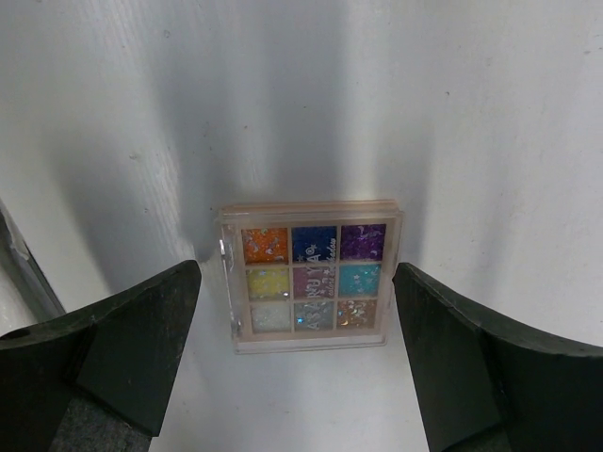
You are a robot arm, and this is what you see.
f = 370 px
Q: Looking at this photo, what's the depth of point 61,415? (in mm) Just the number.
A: 70
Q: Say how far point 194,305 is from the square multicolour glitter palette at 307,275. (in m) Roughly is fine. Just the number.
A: 0.05
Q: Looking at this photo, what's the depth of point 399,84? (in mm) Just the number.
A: 123
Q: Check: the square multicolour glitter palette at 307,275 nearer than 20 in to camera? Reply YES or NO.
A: YES.
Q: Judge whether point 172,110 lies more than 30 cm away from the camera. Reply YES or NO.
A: NO.
